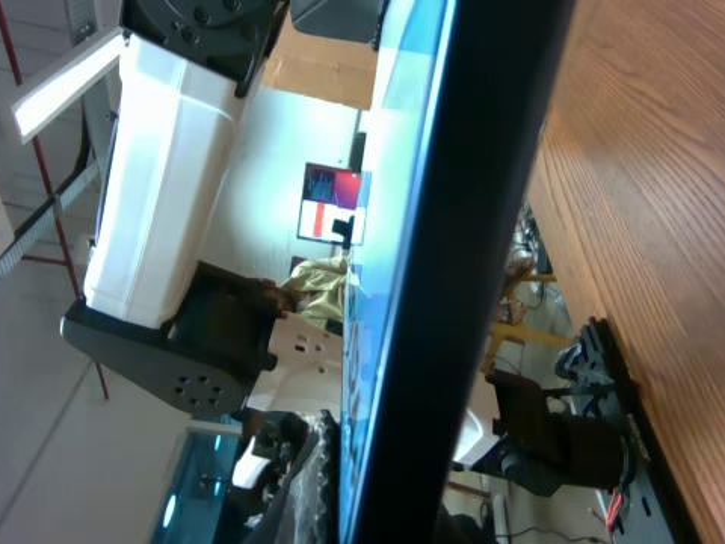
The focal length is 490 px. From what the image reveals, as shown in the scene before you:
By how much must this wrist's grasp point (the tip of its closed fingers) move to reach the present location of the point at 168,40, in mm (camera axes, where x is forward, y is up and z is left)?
(117, 135, 86)

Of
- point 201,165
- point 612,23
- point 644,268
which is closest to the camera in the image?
point 201,165

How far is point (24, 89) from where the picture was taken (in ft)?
8.035

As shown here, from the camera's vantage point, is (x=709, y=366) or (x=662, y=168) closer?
(x=709, y=366)

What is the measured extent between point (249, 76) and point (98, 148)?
3.859m

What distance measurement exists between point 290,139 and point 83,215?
166.2 cm

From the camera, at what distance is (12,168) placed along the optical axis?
3260mm

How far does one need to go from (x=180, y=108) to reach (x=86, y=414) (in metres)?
4.270

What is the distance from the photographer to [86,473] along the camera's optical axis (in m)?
3.606

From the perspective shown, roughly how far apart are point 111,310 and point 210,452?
150.25 inches

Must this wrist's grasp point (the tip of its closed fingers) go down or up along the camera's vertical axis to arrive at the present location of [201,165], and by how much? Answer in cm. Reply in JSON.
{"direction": "up", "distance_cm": 8.9}

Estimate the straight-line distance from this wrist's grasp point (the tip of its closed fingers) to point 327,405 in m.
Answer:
0.275

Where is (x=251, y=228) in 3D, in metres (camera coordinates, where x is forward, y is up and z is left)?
(3.709, 0.324, 0.833)

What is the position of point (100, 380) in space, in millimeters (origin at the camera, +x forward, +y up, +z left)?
(3920, -859, 2083)

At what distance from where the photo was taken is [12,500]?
134.66 inches

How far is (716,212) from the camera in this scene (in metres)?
0.405

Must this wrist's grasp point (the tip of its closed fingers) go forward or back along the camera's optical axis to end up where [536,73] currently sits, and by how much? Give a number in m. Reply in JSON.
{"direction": "back", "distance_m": 0.053}

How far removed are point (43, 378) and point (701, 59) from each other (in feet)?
14.226

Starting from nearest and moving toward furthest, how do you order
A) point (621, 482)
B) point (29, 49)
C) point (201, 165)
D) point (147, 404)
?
1. point (201, 165)
2. point (621, 482)
3. point (29, 49)
4. point (147, 404)

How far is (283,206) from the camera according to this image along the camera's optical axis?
12.026 feet

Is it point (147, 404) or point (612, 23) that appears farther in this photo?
point (147, 404)

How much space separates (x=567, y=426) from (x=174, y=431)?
399.8 cm

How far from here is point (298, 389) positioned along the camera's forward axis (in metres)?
0.356

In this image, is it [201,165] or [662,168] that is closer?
[201,165]

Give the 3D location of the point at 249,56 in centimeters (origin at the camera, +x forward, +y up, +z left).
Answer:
(21.7, 9.5, 5.0)

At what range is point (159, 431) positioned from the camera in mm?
3872

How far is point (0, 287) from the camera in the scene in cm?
329.1
